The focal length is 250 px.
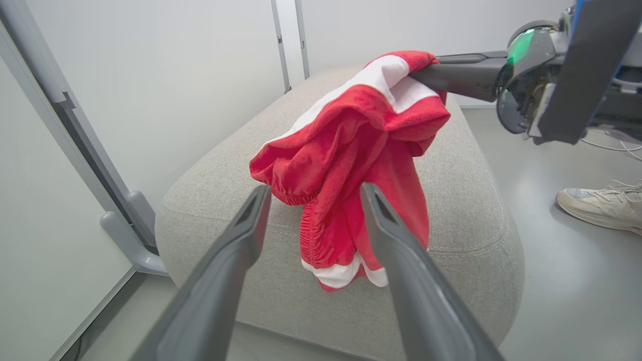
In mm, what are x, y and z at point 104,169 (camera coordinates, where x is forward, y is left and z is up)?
(549, 503, 6)

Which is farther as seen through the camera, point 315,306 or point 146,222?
point 146,222

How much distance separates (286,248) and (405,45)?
4.072 feet

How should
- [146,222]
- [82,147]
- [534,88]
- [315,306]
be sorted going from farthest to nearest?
[146,222] → [82,147] → [315,306] → [534,88]

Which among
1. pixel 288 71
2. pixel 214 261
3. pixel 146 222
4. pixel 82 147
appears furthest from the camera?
pixel 288 71

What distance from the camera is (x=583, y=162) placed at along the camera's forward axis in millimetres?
895

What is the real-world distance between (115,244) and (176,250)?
13.21 inches

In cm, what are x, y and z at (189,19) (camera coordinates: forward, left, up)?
(75.3, 41.6, 48.0)

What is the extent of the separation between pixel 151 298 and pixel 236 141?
49.0cm

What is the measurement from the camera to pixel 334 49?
1.318 meters

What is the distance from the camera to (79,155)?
1.633 feet

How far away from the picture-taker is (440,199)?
30.4 centimetres

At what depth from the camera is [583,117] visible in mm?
125

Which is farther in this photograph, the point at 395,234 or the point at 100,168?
the point at 100,168

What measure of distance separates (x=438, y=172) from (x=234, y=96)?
903 millimetres

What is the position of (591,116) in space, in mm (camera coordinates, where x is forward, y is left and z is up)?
(123, -142, 30)

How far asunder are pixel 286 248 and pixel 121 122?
0.559 metres

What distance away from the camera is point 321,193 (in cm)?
18.0

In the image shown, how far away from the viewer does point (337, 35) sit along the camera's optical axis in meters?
1.271

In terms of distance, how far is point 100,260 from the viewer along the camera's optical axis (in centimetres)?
54.0

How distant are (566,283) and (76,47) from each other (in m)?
1.162

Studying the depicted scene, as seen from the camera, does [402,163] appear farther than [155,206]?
No

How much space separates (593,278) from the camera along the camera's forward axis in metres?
0.518
